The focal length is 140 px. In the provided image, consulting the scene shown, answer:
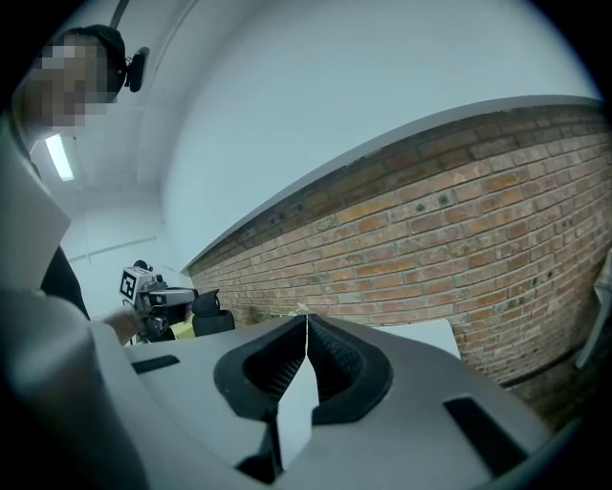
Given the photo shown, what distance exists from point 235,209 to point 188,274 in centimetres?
235.8

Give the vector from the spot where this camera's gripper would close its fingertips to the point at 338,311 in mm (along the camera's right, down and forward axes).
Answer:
(165, 274, 558)

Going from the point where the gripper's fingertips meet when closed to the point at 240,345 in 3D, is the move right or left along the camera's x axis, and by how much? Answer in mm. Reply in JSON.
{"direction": "left", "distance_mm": 23}

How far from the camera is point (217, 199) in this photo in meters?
0.771

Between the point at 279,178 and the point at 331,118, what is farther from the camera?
the point at 279,178

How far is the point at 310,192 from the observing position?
2.011 feet

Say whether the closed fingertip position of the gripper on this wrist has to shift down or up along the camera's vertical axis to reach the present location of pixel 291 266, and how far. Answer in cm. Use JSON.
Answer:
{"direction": "down", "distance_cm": 6.3}

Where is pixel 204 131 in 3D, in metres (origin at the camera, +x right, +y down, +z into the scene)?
(-0.737, -0.816, 0.751)

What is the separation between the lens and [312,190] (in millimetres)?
607

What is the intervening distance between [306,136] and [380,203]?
0.346 meters

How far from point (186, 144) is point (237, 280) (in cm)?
135.5

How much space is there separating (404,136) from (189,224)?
160.6 cm

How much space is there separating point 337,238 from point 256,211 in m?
0.406

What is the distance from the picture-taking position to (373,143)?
34.9cm

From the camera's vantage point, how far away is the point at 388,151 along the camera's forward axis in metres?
0.416

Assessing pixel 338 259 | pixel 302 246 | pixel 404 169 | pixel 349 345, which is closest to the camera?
pixel 349 345

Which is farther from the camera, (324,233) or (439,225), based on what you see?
(324,233)

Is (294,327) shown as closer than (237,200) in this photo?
Yes

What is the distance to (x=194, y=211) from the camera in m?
1.008

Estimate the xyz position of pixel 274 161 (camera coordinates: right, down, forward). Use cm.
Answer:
(-12.2, -32.1, 50.4)

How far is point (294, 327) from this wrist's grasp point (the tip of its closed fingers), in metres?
0.024

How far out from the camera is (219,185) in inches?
28.89

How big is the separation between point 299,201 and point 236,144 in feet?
1.450

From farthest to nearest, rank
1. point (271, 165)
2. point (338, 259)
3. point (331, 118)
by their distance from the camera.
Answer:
point (338, 259)
point (271, 165)
point (331, 118)

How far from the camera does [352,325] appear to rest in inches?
3.13

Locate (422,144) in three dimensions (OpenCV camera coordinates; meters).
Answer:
(0.388, -0.336, 0.351)

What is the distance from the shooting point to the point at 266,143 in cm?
50.5
